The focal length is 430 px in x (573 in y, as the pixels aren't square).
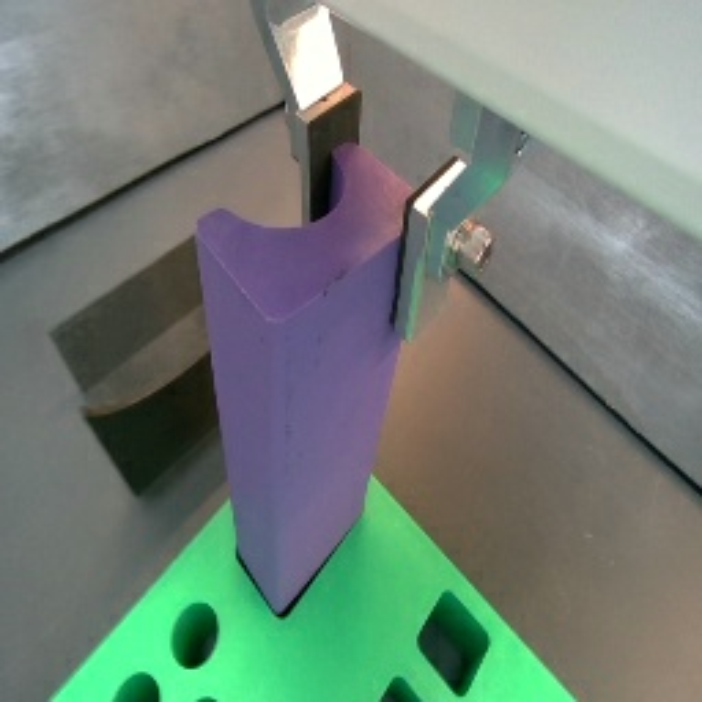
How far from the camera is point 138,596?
253mm

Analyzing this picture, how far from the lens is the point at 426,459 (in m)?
0.299

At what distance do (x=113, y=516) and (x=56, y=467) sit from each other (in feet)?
0.176

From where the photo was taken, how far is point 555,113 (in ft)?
0.209

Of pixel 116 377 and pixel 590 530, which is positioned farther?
pixel 116 377

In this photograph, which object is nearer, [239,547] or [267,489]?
[267,489]

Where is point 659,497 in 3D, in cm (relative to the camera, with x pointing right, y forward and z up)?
(21.6, 28.9, -7.3)

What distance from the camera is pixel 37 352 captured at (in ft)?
1.092

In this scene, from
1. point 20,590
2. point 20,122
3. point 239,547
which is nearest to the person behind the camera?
point 239,547

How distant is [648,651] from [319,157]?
0.276 meters

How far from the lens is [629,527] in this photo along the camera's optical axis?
0.916 feet

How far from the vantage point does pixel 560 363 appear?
1.116 ft

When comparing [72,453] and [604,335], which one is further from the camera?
[604,335]

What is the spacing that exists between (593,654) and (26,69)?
55.0 centimetres

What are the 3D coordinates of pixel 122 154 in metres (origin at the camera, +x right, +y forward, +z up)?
(-0.218, 0.421, 0.148)

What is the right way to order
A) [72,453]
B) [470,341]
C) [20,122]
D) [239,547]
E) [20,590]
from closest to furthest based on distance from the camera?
[239,547], [20,590], [72,453], [470,341], [20,122]

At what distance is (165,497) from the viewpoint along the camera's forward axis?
0.282 metres

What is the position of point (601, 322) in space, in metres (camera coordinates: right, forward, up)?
(0.196, 0.322, 0.018)

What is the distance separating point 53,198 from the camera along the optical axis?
0.393 metres

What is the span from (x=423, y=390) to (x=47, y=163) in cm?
37.1

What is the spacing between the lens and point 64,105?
395 millimetres

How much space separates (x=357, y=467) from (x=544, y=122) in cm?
14.4

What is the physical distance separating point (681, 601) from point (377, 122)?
375 millimetres
